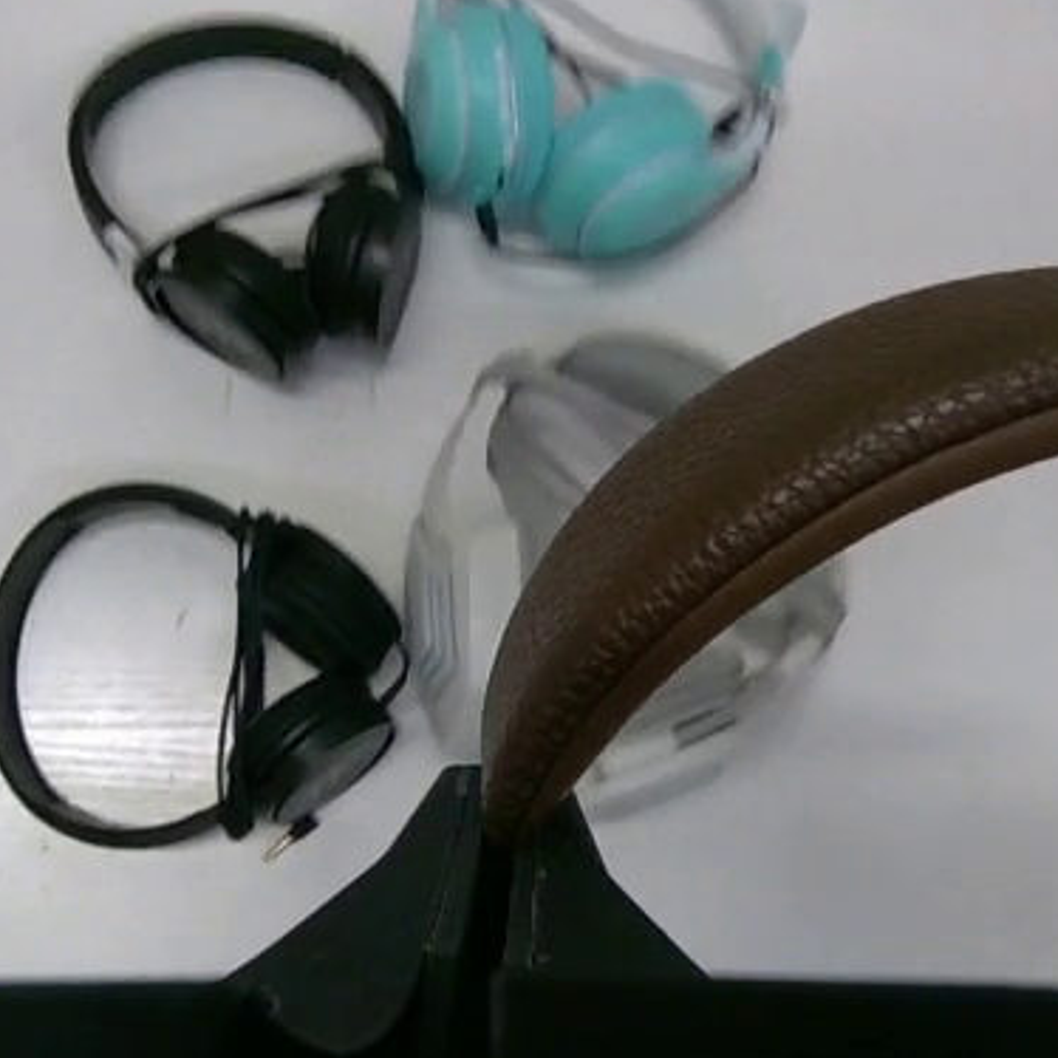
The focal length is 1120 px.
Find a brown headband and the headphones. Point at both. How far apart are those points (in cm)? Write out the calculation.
Brown headband: pixel (929, 394), depth ≈ 9.6 cm
Headphones: pixel (256, 304), depth ≈ 44.7 cm
Difference in the image plane ≈ 19.8 cm
Depth difference = 44.7 - 9.6 = 35.1 cm
Distance = √(difference in the image plane² + depth difference²) = √(19.8² + 35.1²) = 40.3 cm
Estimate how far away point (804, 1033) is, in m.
0.03
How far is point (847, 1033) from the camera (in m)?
0.03
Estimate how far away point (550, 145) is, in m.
0.48
